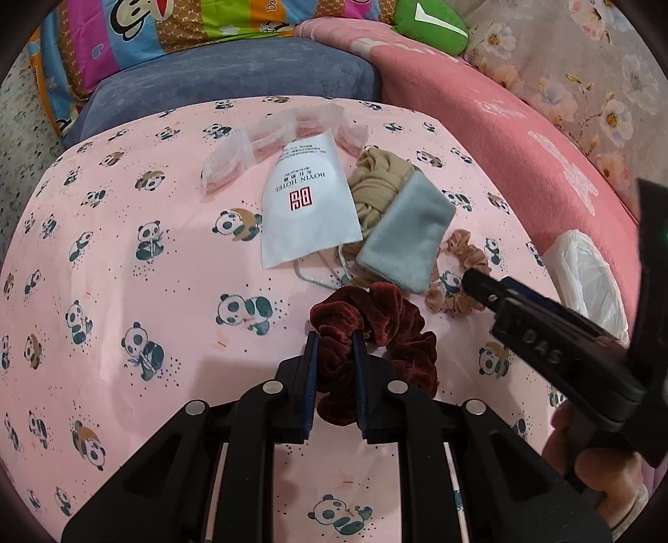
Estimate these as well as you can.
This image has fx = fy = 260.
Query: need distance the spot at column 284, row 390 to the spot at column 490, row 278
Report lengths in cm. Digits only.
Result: 13.7
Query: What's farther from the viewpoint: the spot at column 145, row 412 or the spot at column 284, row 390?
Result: spot at column 145, row 412
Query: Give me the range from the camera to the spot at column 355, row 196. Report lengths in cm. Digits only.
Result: 16.5
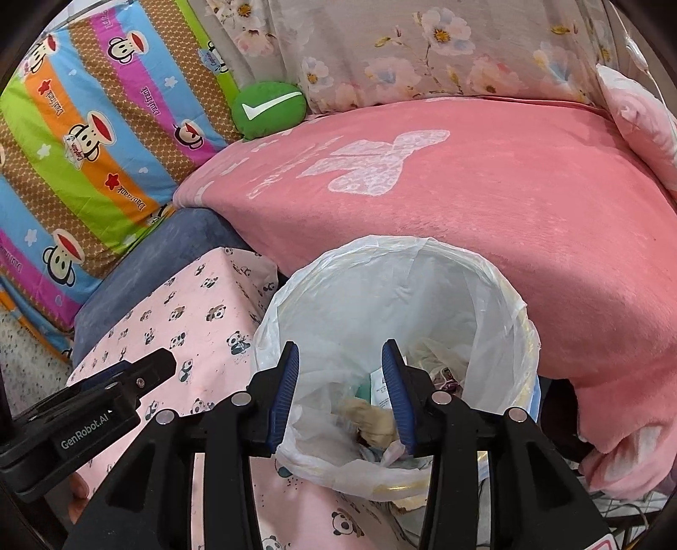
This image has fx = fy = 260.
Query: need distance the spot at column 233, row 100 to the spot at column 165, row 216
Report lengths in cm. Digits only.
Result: 64.5
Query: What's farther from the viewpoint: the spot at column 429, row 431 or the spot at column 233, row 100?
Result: spot at column 233, row 100
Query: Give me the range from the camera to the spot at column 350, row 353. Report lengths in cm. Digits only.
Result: 37.6
